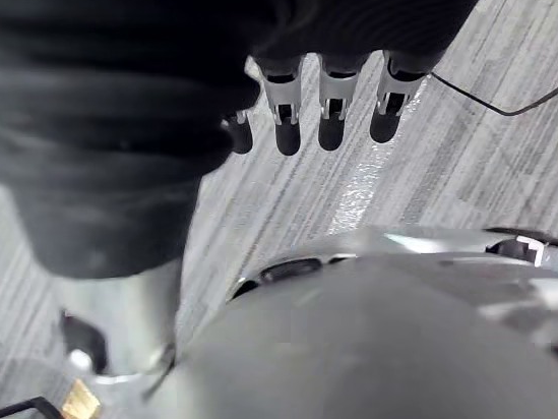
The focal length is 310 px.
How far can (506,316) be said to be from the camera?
0.148m

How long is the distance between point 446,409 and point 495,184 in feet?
2.745

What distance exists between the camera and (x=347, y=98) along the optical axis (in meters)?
0.168

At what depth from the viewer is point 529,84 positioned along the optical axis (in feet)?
2.462

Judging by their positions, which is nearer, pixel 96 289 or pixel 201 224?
pixel 96 289

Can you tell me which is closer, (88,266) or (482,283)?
(88,266)

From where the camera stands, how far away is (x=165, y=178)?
0.202 ft

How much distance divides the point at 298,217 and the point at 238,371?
754 mm

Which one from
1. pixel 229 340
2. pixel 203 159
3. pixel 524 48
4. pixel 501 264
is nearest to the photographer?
pixel 203 159

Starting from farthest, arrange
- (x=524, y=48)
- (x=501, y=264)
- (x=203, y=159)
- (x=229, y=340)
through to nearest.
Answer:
(x=524, y=48) → (x=501, y=264) → (x=229, y=340) → (x=203, y=159)

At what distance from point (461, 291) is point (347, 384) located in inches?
2.83

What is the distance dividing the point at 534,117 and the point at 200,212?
2.937 feet

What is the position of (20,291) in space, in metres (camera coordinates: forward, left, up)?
(0.944, 0.785, -0.249)

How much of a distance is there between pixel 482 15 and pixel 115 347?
39.93 inches

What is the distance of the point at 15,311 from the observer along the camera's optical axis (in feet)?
3.102

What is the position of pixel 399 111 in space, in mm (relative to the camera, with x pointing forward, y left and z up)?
(164, -65, 52)

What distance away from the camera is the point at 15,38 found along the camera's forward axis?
0.045 m

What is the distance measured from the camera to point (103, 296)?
0.070m

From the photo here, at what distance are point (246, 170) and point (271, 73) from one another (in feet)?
2.399

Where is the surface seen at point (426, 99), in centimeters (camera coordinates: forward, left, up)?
(78.7, -37.9, 28.4)

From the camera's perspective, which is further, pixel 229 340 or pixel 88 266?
pixel 229 340

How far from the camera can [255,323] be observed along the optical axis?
0.478 feet

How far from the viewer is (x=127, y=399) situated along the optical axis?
8.1cm
